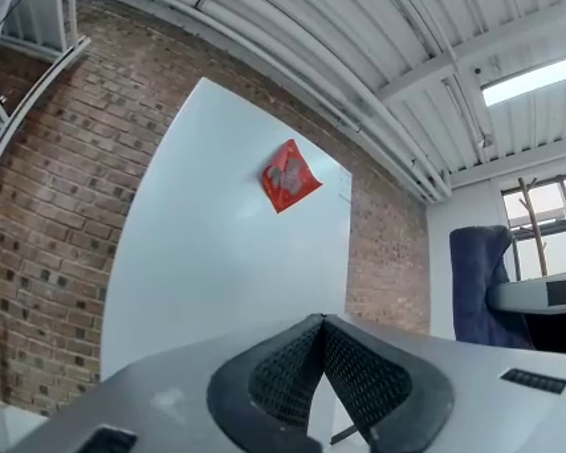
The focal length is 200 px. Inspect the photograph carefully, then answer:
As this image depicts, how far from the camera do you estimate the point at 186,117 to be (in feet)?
1.158

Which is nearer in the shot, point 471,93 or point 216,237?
point 216,237

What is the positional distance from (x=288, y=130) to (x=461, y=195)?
308.8cm

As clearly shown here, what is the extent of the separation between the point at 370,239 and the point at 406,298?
0.907m

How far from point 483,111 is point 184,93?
8.571 ft

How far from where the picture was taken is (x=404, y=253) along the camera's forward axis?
198.0cm

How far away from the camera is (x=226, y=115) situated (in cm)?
39.8

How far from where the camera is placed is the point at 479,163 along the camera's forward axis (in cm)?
192.8

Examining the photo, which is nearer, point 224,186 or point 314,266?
point 224,186

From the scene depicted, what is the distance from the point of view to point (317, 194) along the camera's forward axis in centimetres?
51.8

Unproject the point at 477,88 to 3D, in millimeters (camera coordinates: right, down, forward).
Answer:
(1708, -1278, 1052)

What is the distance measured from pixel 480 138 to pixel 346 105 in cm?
135.8

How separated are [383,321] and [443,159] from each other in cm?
225.3

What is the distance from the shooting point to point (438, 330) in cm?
207.3

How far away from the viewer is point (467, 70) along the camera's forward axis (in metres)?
0.966

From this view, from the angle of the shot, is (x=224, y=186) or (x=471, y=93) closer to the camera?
(x=224, y=186)

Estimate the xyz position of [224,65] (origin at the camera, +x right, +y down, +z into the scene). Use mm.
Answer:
(-433, -1064, 1127)

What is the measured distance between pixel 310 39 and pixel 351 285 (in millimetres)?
1724

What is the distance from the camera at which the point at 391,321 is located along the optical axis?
1.641 m

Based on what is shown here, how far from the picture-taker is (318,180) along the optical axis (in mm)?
528

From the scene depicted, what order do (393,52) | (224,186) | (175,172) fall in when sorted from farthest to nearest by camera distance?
(393,52) → (224,186) → (175,172)

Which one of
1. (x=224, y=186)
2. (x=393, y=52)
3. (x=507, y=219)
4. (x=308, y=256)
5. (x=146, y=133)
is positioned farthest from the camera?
(x=507, y=219)

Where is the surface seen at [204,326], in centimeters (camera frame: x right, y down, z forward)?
(-13.5, 16.7, 32.0)
